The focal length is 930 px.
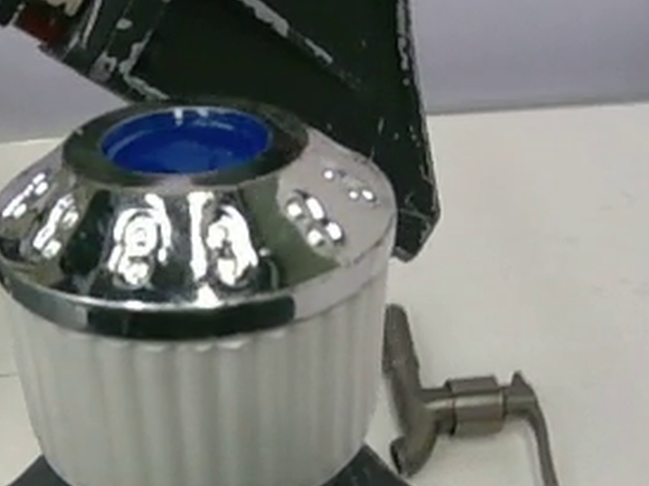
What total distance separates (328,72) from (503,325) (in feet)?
1.289

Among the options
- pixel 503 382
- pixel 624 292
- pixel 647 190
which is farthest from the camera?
pixel 647 190

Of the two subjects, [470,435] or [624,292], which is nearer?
[470,435]

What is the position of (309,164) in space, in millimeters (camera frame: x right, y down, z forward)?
(-2, -7, 88)

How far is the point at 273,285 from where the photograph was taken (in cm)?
7.4

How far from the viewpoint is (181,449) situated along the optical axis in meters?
0.080

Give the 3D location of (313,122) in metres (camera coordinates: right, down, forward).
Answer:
(-0.002, -0.022, 0.174)

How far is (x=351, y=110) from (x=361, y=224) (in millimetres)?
96

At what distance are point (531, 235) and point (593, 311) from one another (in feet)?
0.225

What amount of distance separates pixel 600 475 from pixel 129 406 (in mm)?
435

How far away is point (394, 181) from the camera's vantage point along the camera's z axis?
0.609ft

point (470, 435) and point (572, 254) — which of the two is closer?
point (470, 435)

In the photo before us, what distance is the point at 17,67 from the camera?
2.180 feet

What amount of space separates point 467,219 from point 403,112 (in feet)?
1.428

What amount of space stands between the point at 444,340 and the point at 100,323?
18.23 inches

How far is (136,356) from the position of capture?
0.249ft

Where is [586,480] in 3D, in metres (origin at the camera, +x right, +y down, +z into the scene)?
(0.130, 0.119, 0.468)

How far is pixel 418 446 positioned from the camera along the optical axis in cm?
45.1

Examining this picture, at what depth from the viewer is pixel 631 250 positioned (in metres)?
0.608

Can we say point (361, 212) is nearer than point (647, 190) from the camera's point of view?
Yes

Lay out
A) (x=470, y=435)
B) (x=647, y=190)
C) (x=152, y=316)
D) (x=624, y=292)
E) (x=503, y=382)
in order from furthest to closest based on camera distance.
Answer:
(x=647, y=190) > (x=624, y=292) > (x=503, y=382) > (x=470, y=435) > (x=152, y=316)

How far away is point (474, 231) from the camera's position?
0.603 m

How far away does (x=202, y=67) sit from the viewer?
0.160 meters
